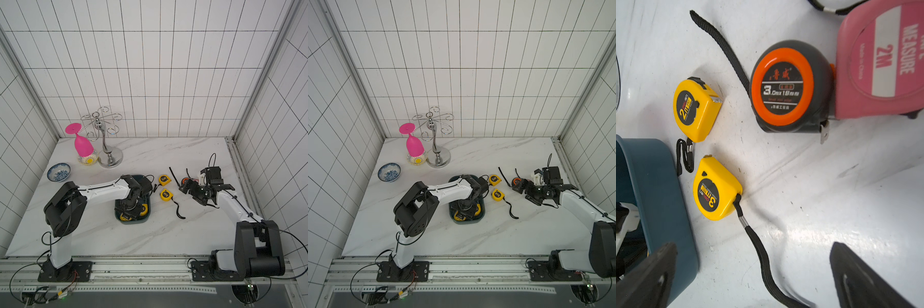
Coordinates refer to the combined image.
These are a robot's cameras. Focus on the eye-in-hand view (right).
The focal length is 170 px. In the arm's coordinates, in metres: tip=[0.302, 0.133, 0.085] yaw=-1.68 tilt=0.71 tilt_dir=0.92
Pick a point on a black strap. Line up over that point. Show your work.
Black strap: pixel (761, 255)
Where the gripper would land: (803, 207)
Gap right in the image ≈ -0.029 m
Gap up in the image ≈ -0.043 m
Image right, in the arm's axes = (cos(yaw), sin(yaw)) = (cos(-1.68), sin(-1.68)) = (-0.109, -0.994)
Image up, in the arm's axes = (-sin(yaw), cos(yaw)) = (0.994, -0.109)
Move = gap right * image right + gap up * image up = -0.029 * (-0.109, -0.994) + (-0.043) * (0.994, -0.109) = (-0.040, 0.034) m
New position = tip + move = (0.302, 0.133) + (-0.040, 0.034) = (0.262, 0.167) m
Length of the move = sqrt((-0.040)^2 + 0.034^2) = 0.052 m
Lined up already (within 0.02 m)? 0.052 >= 0.02, so no
